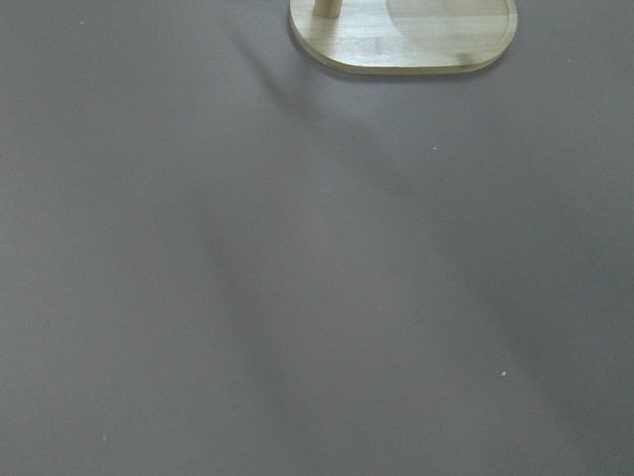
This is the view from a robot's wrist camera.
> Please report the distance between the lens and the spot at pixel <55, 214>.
Around 34.9 cm
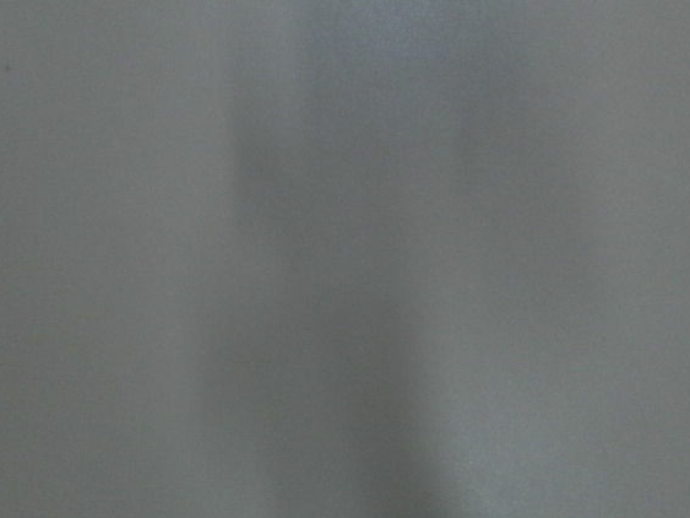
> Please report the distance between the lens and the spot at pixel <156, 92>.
Around 33.8 cm
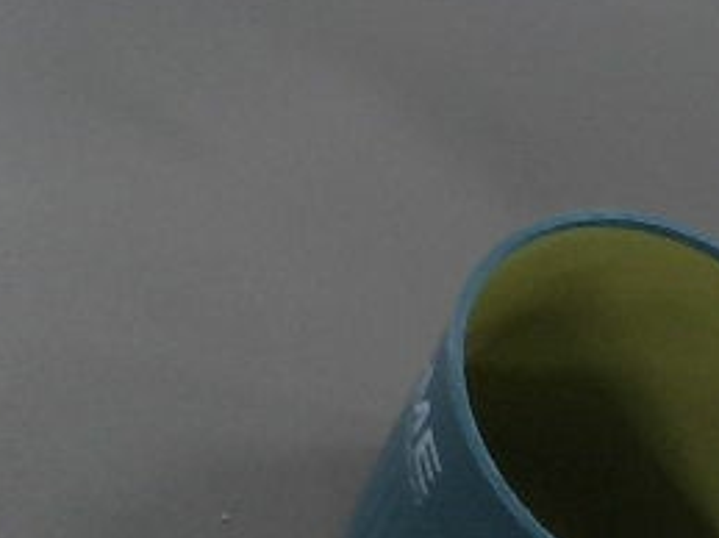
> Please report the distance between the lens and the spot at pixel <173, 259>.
Around 35.0 cm
